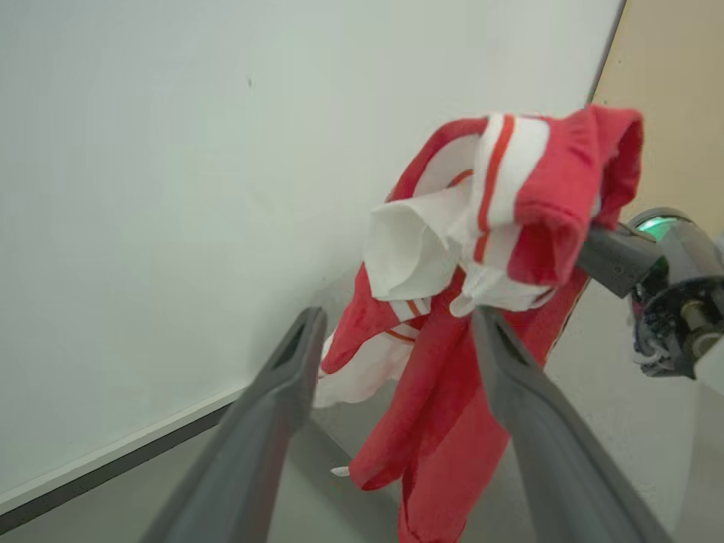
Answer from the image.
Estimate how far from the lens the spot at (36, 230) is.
Around 42.7 cm.

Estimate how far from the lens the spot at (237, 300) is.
Around 65.2 cm.

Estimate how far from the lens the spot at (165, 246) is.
Around 53.5 cm.

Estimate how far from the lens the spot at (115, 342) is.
Around 53.3 cm.

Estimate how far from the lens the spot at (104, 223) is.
Around 47.2 cm.

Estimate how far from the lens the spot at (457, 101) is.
Around 86.2 cm.

